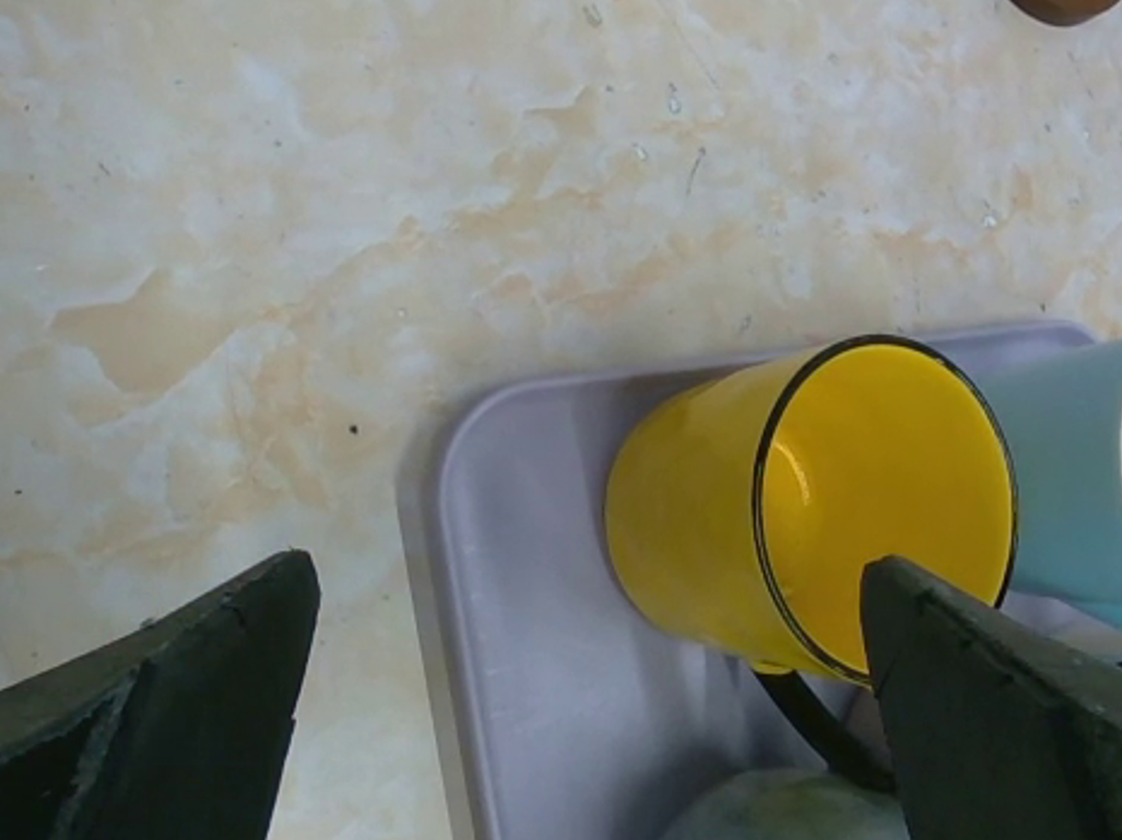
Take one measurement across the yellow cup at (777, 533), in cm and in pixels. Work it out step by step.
Physical size ~ 11.3 cm
Opposite edges: (616, 577), (1010, 472)
Apparent size = sqrt((1010 - 616)**2 + (577 - 472)**2) = 408 px
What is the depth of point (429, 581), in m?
0.27
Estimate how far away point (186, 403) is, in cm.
24.3
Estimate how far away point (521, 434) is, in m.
0.28
